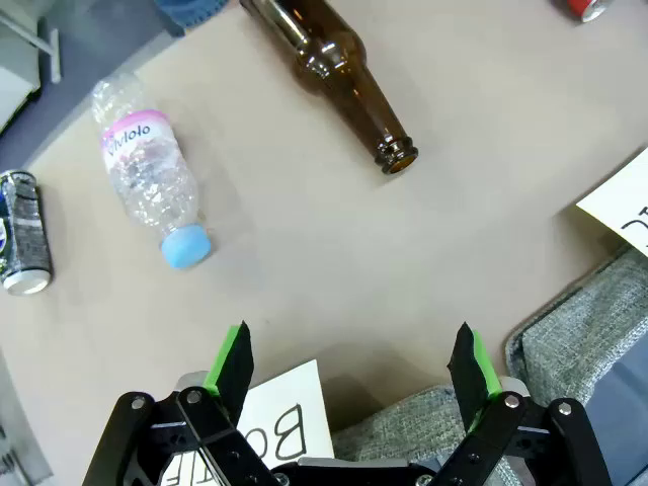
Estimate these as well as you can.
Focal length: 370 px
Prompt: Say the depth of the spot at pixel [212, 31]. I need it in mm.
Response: 300 mm

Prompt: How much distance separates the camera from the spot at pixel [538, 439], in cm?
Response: 8.3 cm

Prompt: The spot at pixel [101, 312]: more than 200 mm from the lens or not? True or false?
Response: true

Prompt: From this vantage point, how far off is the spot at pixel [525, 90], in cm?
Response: 27.5 cm

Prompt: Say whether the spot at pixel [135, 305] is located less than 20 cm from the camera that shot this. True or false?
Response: false

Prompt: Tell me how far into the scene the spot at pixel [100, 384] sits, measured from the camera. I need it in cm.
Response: 24.3 cm

